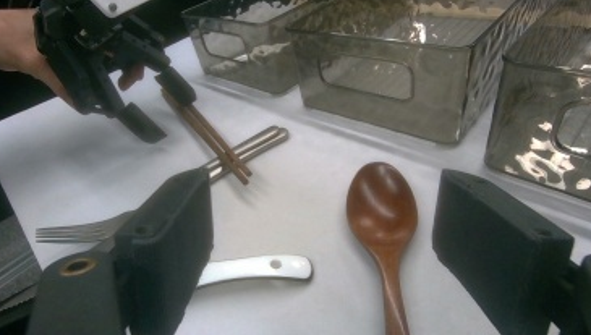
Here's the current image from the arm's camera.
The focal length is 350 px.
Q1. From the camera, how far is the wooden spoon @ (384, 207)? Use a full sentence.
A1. Relative to the camera, the wooden spoon @ (384, 207) sits at a depth of 8.1 in.

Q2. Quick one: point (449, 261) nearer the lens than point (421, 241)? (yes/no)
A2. Yes.

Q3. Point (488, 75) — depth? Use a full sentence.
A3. The camera is separated from point (488, 75) by 10.0 in.

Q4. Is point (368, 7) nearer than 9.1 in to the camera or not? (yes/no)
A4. No.

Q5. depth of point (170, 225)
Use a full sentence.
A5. From where the picture was taken, point (170, 225) is about 2.7 in away.

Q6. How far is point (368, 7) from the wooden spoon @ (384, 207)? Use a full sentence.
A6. The distance from point (368, 7) to the wooden spoon @ (384, 207) is 10.5 in.

